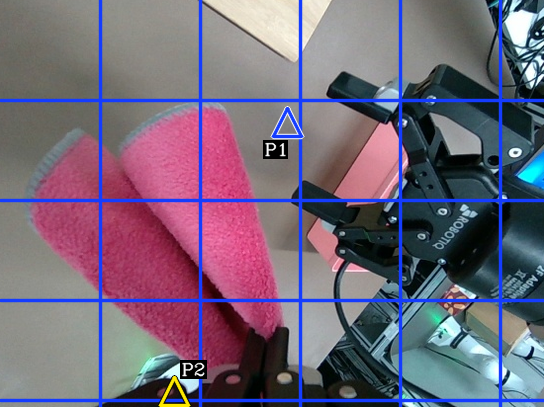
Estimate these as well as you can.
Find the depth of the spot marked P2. Approx. 4.4 inches
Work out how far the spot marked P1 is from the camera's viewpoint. Approx. 24.9 inches
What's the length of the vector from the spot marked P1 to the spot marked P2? Approx. 21.9 inches
